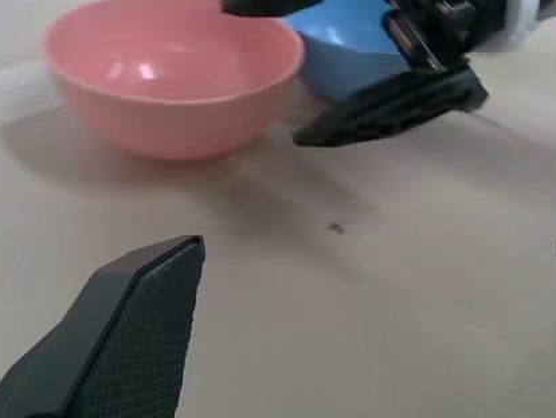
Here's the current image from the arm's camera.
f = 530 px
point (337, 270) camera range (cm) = 24.6
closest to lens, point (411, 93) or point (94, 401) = point (94, 401)
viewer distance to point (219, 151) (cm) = 27.0
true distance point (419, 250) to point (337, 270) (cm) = 4.5
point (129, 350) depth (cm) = 7.2
